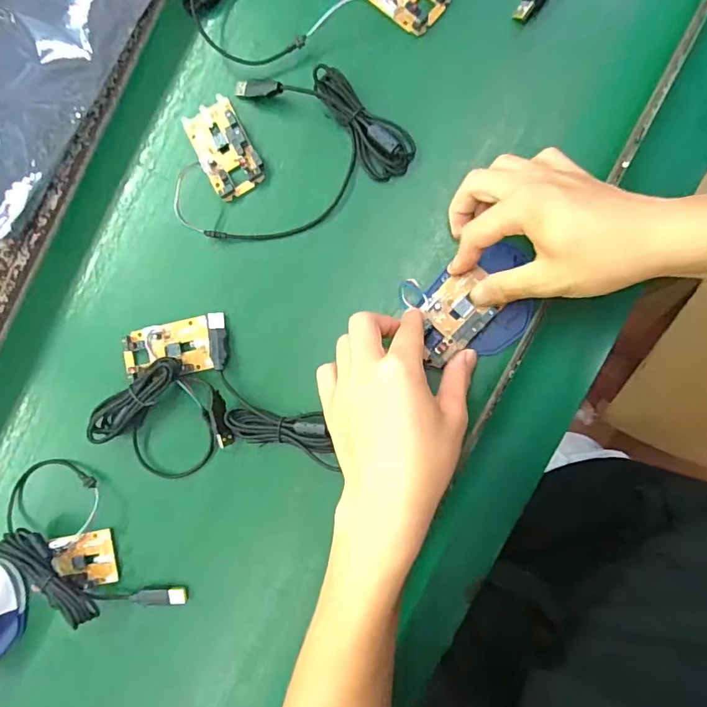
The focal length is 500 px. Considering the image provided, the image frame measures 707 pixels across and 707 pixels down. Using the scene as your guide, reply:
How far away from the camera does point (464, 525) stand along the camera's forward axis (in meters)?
0.377

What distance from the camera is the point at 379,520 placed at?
288 millimetres

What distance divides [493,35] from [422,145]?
10.0cm

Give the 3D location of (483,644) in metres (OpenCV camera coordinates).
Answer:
(0.113, 0.253, 0.430)

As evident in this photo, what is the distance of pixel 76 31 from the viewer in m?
0.440

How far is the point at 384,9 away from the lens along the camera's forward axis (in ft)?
1.300

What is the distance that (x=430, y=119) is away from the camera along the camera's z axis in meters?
0.397

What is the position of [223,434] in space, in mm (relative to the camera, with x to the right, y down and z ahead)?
(-105, 66, 401)

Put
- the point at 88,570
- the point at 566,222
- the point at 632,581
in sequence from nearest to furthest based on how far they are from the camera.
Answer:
the point at 566,222 → the point at 632,581 → the point at 88,570

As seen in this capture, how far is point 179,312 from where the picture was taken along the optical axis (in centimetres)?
43.2

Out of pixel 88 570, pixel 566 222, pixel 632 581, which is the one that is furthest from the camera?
pixel 88 570

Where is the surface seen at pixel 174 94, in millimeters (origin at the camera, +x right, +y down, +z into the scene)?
(-157, -227, 434)

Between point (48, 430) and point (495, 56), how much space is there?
49.4 centimetres

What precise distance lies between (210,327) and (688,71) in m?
0.408

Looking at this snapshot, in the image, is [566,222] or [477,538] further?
[477,538]

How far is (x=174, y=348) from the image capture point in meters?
0.419

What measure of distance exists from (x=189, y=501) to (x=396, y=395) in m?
0.223

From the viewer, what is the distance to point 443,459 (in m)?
0.295

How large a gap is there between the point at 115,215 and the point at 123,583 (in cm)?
32.1

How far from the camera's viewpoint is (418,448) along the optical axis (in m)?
0.288

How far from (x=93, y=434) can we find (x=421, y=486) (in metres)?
0.285

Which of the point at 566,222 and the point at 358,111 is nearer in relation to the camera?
the point at 566,222

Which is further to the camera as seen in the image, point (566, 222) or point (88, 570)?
point (88, 570)
